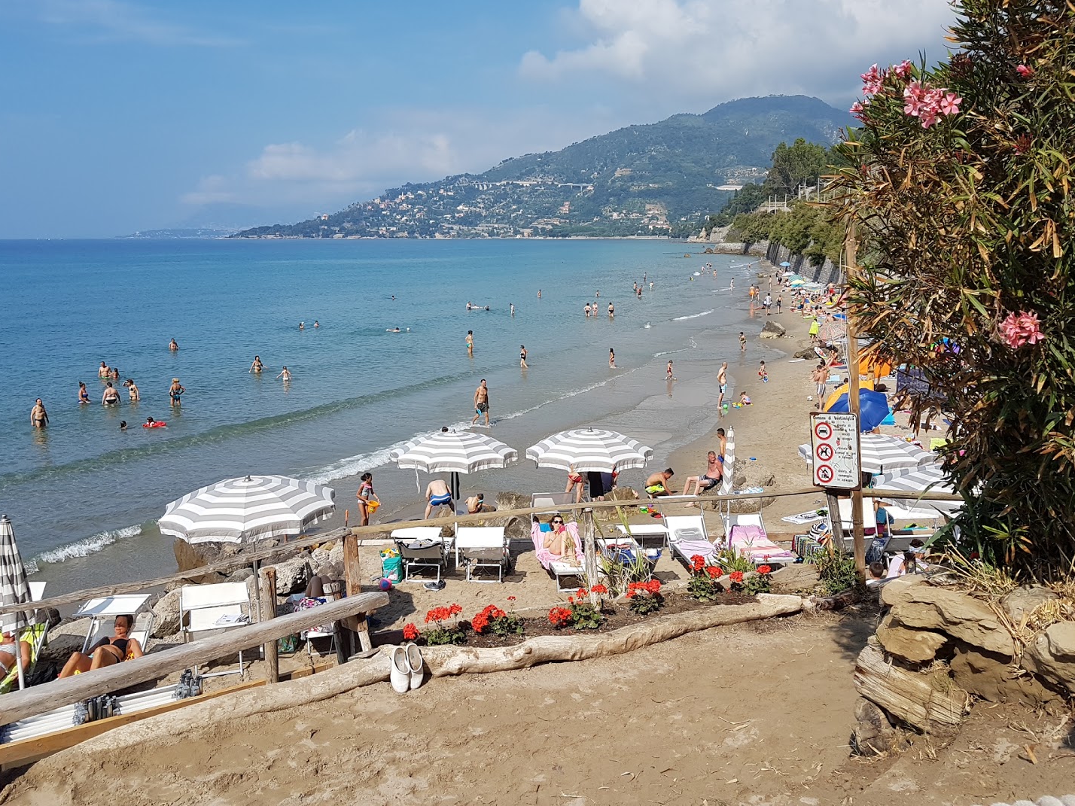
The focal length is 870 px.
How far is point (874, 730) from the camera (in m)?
5.45
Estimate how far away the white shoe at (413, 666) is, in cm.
733.2
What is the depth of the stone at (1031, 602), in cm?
509.4
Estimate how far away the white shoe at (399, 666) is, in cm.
730.5
